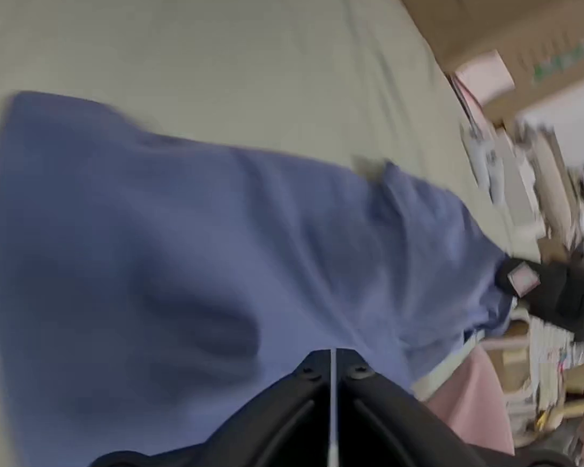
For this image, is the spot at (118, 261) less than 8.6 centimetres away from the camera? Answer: no
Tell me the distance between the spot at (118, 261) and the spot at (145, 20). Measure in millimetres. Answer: I'd say 170 millimetres.
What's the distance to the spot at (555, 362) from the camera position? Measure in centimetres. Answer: The camera is 60.5 centimetres from the spot at (555, 362).
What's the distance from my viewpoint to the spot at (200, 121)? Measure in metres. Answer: It's roughly 0.179 metres from the lens.
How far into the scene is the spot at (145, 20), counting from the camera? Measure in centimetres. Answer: About 16.9 centimetres from the camera.
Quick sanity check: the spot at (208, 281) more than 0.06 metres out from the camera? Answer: yes
